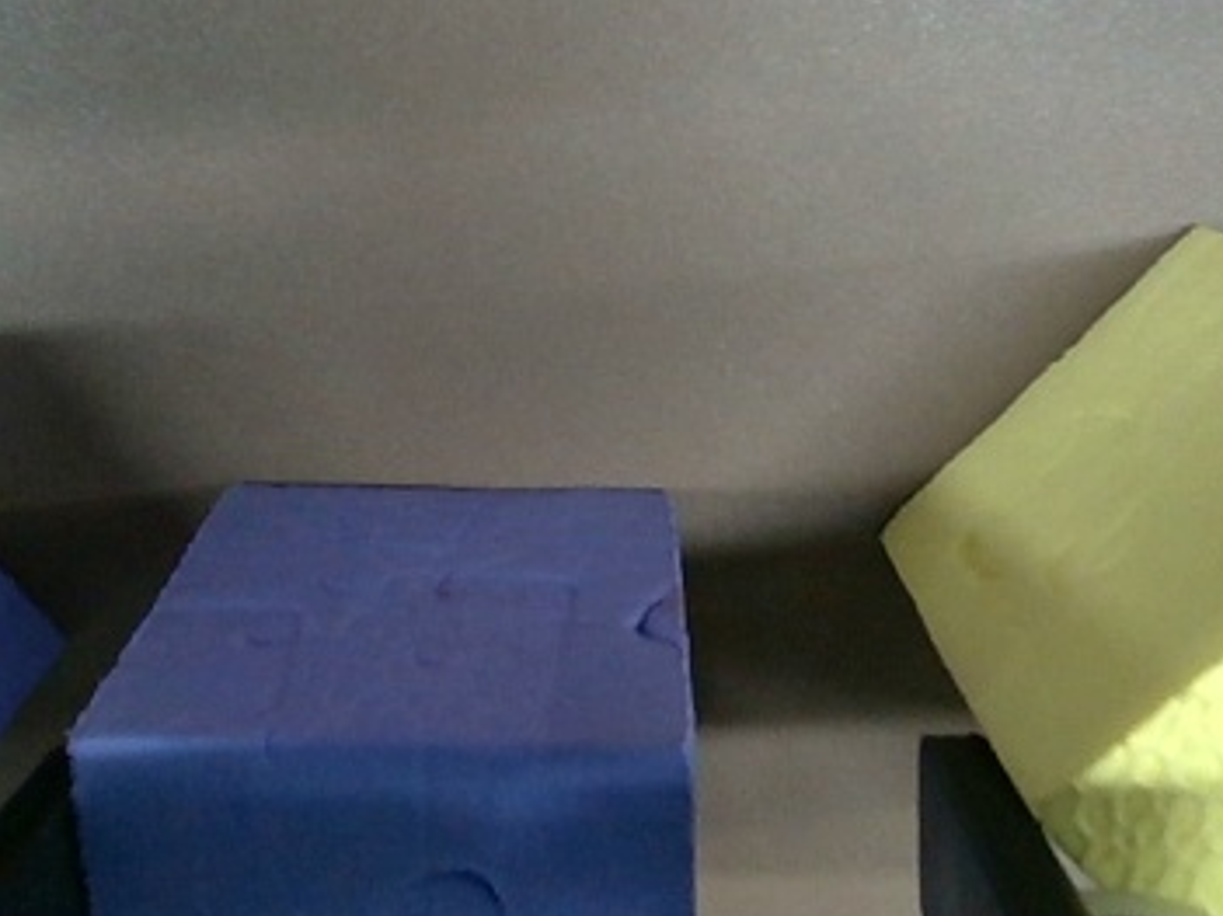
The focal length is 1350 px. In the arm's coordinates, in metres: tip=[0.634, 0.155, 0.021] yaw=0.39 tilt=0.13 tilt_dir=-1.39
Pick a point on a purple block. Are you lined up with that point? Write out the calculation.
Purple block: at (391, 806)
Where the gripper would land: (525, 760)
Error right in the picture: about -0.010 m
Error up in the picture: about 0.018 m (as if seen from straight overhead; perspective puts the point's pixel below the landing spot)
Picture right, in the arm's axes = (cos(yaw), sin(yaw)) = (cos(0.39), sin(0.39)) = (0.925, 0.380)
Picture up, in the arm's axes = (-sin(yaw), cos(yaw)) = (-0.380, 0.925)
Move = error right * picture right + error up * picture up = -0.010 * (0.925, 0.380) + 0.018 * (-0.380, 0.925) = (-0.016, 0.013) m
Target = tip + move = (0.634, 0.155) + (-0.016, 0.013) = (0.618, 0.168) m
Distance to move = sqrt((-0.016)^2 + 0.013^2) = 0.021 m
Lined up (within 0.02 m)? 0.021 >= 0.02, so no
